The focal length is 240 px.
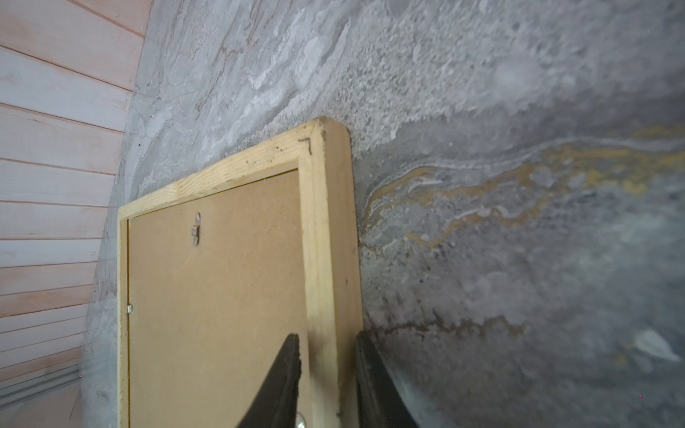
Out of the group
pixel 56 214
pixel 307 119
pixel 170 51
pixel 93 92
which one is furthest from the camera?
pixel 56 214

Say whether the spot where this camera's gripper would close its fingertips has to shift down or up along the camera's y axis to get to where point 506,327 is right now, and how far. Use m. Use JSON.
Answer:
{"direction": "up", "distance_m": 0.017}

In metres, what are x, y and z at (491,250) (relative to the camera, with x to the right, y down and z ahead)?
(0.052, 0.012, 0.075)

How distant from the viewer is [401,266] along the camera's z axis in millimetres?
92

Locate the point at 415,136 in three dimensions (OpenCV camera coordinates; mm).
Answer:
(34, -26, 90)

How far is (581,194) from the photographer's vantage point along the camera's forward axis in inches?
2.47

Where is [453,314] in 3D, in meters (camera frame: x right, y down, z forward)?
(0.043, 0.033, 0.081)

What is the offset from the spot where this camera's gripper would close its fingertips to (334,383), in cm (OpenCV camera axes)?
(0.4, 0.9, -0.7)

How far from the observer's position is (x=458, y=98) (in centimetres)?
8.1

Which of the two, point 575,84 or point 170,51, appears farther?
point 170,51

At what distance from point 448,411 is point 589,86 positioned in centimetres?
10.0

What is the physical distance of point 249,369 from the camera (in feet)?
0.453

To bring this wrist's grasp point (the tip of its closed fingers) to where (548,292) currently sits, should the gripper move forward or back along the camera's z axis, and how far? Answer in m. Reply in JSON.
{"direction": "back", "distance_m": 0.028}

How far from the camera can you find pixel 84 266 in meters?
0.482

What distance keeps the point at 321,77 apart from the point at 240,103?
7.3cm

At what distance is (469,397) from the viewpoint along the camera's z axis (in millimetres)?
77

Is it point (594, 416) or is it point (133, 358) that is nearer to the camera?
point (594, 416)

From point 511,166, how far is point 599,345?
0.048 m

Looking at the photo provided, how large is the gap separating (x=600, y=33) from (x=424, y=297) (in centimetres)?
8.4

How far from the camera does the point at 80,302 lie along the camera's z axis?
53.8cm

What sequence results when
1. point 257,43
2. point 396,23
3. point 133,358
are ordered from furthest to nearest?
point 133,358, point 257,43, point 396,23

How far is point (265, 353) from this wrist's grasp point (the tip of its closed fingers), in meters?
0.052

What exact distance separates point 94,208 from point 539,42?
0.587 m

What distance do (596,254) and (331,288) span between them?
0.075m

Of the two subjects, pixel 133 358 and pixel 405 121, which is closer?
pixel 405 121

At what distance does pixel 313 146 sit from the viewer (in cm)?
9.6

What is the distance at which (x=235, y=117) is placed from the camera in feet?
0.553
